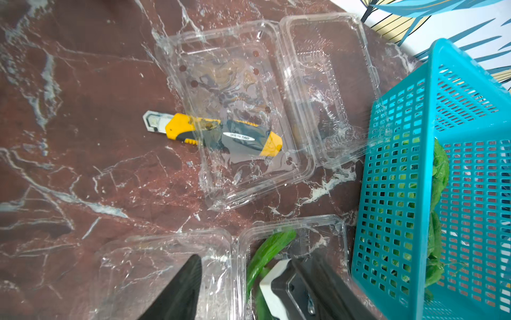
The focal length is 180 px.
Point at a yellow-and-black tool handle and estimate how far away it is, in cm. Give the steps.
Location: (238, 136)
Opposite edges: (146, 125), (282, 142)
Apparent size = √((282 - 146)² + (142 - 125)²) = 137 px
Physical size ≈ 15.6 cm
Distance = focal length × physical size / apparent size = 180 × 15.6 / 137 = 20.5 cm
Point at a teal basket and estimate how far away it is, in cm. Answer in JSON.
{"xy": [449, 102], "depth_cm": 28.2}
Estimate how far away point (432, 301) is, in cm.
29.0
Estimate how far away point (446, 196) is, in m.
0.337
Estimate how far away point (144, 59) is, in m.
0.200
